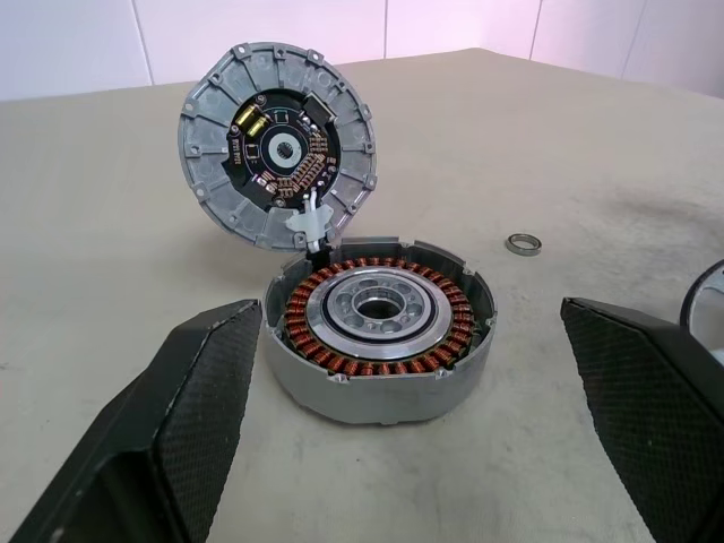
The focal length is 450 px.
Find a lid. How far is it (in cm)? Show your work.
Pixel: (277, 138)
Opposite edges: (206, 75), (350, 219)
Apparent span = √((350 − 206)² + (219 − 75)²) = 204 px
Real span ≈ 7.0 cm
Distance = focal length × real span / apparent span = 450 × 7.0 / 204 = 15.4 cm
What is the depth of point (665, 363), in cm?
6.6
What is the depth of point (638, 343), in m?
0.073
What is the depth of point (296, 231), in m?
0.163
